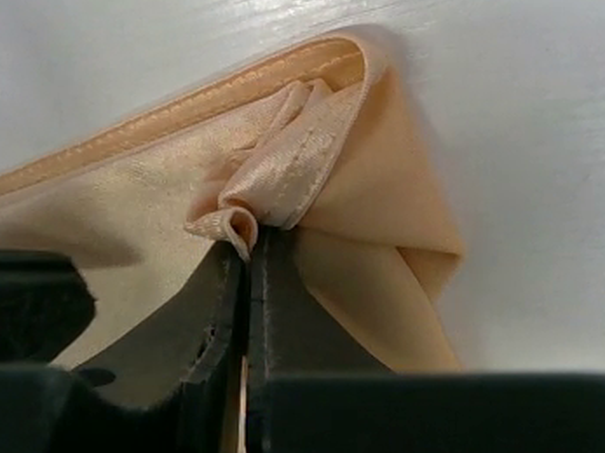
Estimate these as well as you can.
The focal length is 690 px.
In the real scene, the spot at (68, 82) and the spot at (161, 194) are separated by 3.3 centimetres, point to point.
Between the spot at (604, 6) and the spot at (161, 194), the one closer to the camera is the spot at (604, 6).
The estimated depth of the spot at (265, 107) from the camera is 13.9 centimetres.
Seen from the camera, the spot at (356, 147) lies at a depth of 13.4 centimetres.
